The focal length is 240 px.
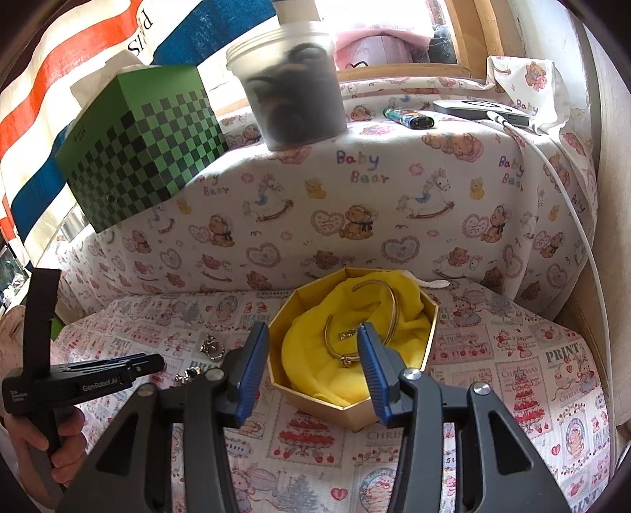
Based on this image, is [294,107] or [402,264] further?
[402,264]

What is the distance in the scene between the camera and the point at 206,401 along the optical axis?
6.0 cm

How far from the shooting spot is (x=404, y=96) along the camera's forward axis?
20.3cm

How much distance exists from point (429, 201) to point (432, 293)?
9.4cm

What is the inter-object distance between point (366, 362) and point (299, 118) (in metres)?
0.175

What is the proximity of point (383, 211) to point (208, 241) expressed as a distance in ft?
0.576

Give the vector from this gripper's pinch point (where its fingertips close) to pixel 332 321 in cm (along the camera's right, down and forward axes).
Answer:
(1.4, 1.0, 7.0)

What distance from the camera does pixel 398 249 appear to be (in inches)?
8.40

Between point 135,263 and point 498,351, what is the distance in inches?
17.35

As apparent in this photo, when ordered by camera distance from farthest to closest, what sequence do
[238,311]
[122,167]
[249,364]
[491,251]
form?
[238,311] → [491,251] → [122,167] → [249,364]

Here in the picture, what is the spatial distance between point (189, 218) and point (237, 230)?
0.053 metres

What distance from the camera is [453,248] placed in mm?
199

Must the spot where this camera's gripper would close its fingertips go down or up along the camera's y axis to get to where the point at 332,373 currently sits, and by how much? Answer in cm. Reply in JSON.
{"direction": "down", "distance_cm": 3.8}

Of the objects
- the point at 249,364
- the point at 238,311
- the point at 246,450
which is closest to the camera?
the point at 249,364

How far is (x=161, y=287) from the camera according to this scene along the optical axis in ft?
1.020

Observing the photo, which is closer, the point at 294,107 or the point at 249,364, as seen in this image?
the point at 249,364

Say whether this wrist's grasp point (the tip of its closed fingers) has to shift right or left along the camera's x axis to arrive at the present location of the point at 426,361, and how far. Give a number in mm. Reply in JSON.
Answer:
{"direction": "right", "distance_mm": 62}

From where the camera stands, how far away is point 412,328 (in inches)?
6.18

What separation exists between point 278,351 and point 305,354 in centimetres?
2.1

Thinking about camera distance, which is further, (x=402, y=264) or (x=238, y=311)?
(x=238, y=311)

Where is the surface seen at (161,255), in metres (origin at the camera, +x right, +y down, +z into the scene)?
(-0.195, -0.013, 0.266)

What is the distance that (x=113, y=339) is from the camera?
262mm

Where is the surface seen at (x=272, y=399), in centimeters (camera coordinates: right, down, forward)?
(-3.3, 10.6, 16.9)

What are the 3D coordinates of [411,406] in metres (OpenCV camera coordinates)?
(0.031, 0.045, 0.063)

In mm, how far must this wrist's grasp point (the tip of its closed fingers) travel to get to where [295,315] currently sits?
79

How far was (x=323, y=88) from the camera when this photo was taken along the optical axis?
15.2 cm

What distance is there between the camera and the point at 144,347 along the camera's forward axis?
240 millimetres
